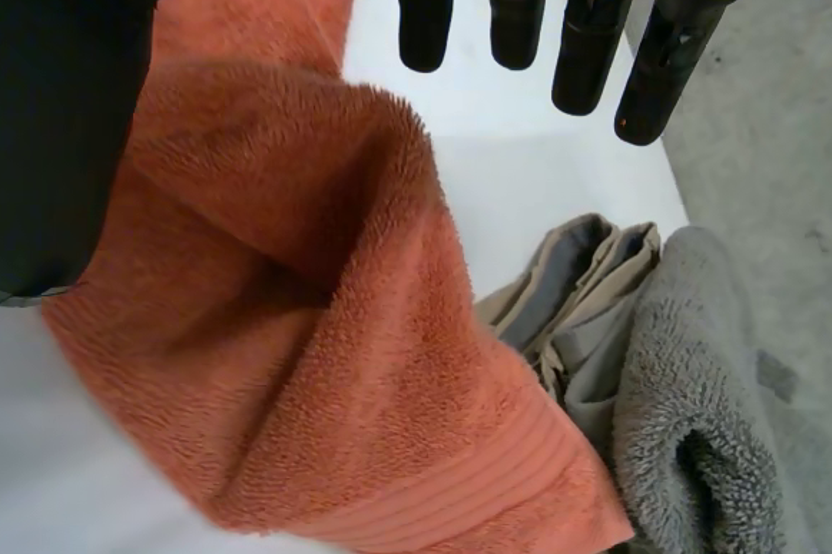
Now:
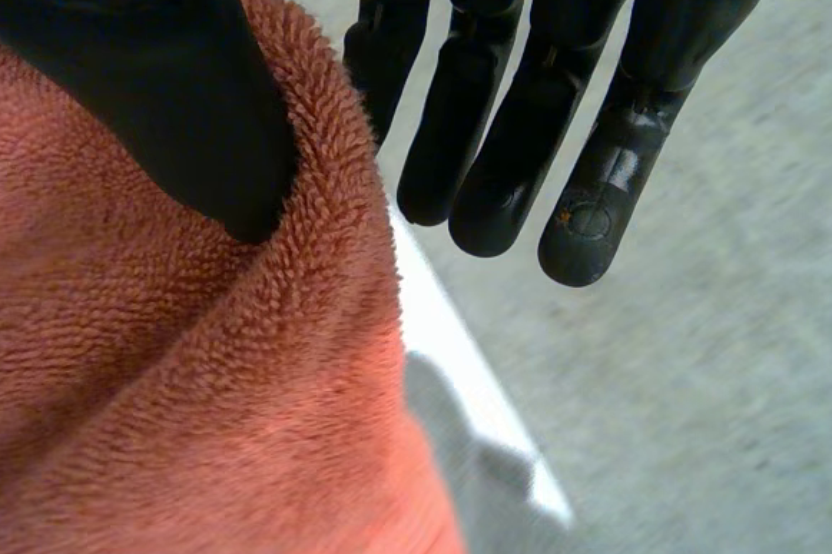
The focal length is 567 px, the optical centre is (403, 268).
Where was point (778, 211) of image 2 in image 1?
out of view
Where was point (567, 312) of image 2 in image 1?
[828, 237]
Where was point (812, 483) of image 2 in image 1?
out of view
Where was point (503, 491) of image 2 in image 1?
[769, 389]
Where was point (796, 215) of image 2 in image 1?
out of view
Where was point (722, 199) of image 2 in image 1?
out of view
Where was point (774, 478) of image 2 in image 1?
out of view
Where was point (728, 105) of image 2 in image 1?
out of view
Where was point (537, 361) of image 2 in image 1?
[771, 283]
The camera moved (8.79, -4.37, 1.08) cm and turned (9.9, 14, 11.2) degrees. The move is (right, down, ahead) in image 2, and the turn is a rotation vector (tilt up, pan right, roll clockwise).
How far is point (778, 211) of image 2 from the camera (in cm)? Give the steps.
In image 1: out of view, so can't triangulate
Depth by eye ≈ 52.7 cm
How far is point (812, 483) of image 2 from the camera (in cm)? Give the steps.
In image 1: out of view, so can't triangulate
Depth by eye ≈ 55.2 cm
